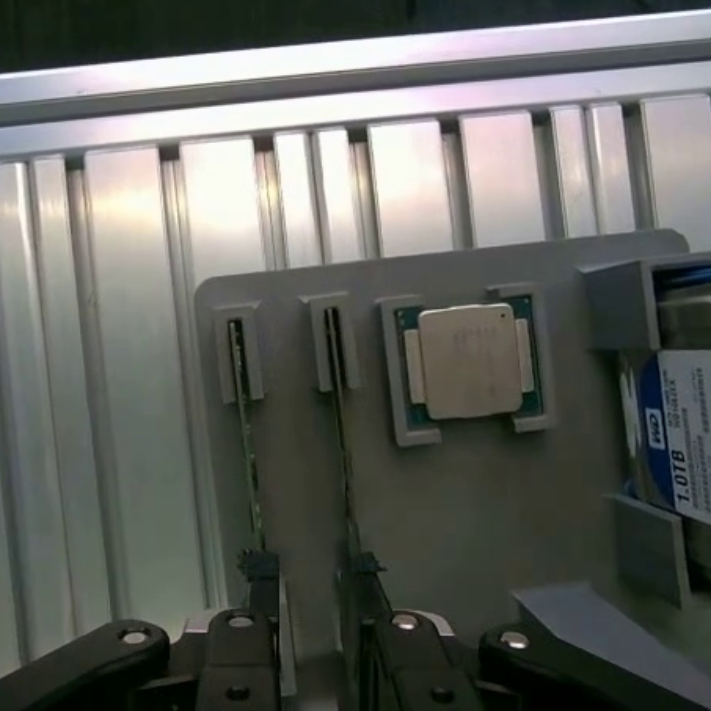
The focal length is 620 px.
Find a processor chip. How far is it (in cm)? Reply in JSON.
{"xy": [471, 364], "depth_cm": 23.9}
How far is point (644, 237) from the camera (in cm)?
25.8
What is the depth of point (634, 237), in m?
0.258
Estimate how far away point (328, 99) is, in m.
0.262
